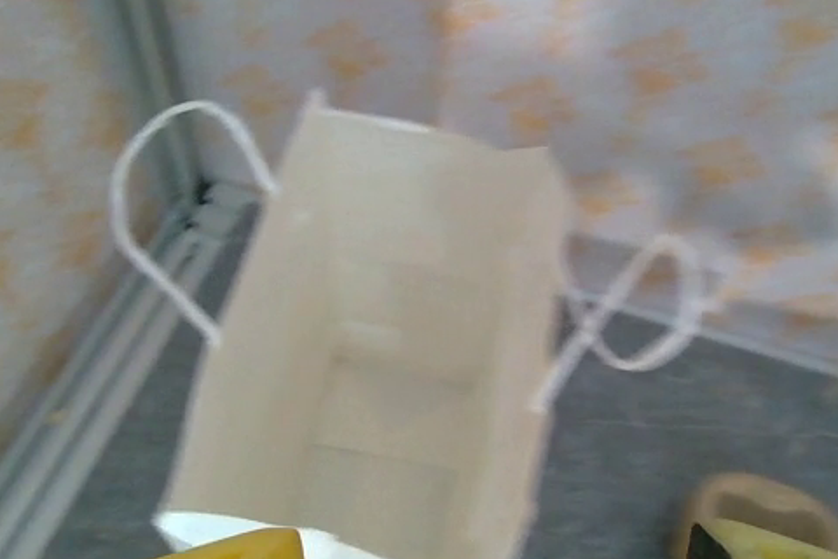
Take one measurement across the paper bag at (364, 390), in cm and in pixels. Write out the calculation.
Physical size ≈ 12.5 cm
Endpoints: (206, 352), (545, 435)
Size in the image = √((545 − 206)² + (435 − 352)²) = 349 px
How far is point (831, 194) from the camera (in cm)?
49.9
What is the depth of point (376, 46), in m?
0.487
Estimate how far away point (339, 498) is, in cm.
48.0
